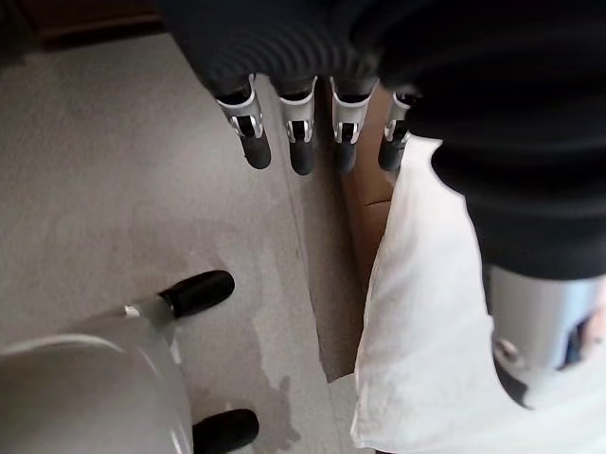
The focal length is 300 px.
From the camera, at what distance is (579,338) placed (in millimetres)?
78

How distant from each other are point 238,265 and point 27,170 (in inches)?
16.58

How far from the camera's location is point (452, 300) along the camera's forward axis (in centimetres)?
29.9

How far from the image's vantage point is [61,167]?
557mm

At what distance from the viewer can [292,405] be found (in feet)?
1.945

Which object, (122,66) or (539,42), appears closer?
(539,42)

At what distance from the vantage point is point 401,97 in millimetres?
119

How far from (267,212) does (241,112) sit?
48.9 centimetres

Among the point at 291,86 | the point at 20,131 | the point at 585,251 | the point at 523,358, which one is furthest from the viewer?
the point at 20,131

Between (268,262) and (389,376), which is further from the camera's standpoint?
(268,262)

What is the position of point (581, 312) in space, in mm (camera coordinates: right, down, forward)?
(68, 17, 74)

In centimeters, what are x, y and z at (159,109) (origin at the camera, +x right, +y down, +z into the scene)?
(-29.5, -26.6, 58.6)

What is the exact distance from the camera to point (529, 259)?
2.73 inches

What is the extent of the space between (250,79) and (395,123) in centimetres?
7.1

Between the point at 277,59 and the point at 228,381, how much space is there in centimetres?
61.3

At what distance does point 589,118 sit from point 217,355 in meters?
0.622

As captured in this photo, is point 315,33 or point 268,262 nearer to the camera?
point 315,33

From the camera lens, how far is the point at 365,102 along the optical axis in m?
0.144

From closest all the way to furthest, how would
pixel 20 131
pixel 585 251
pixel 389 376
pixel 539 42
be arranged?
pixel 539 42 < pixel 585 251 < pixel 389 376 < pixel 20 131

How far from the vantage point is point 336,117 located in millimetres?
157

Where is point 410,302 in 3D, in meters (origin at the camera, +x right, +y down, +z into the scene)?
(0.103, 0.060, 0.303)

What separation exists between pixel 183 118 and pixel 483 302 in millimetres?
603
